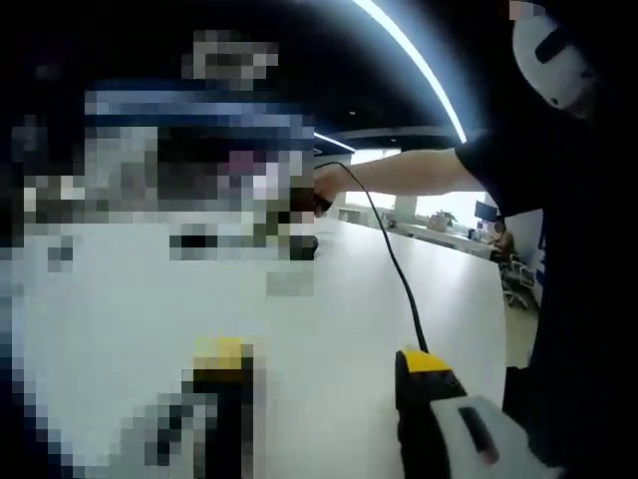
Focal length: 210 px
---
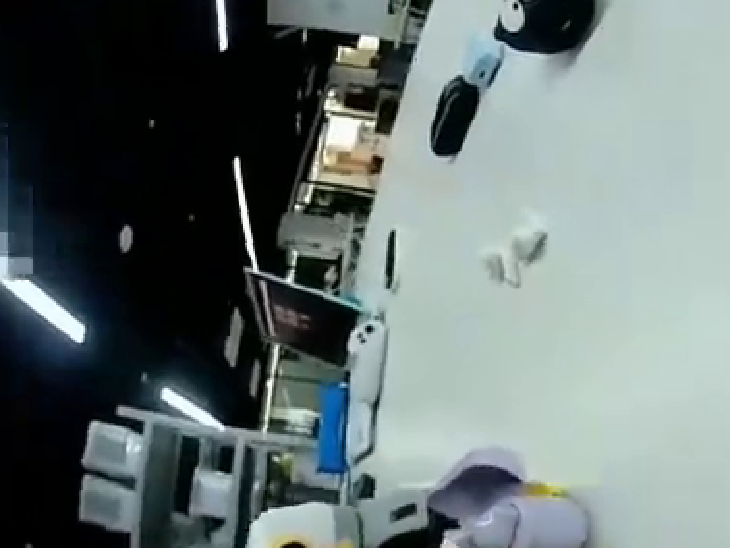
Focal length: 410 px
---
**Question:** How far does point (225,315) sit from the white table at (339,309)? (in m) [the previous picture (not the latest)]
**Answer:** 0.12 m

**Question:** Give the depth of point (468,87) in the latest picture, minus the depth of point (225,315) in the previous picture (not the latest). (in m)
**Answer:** 0.18 m

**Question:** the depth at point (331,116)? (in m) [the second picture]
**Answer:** 5.79 m

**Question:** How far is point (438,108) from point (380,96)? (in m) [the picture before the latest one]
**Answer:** 1.03 m

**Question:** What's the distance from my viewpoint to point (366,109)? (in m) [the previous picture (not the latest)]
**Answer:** 3.26 m

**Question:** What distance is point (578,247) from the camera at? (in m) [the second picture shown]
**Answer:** 0.16 m

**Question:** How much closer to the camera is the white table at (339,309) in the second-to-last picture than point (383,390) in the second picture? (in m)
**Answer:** 0.38 m

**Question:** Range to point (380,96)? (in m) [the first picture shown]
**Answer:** 2.76 m

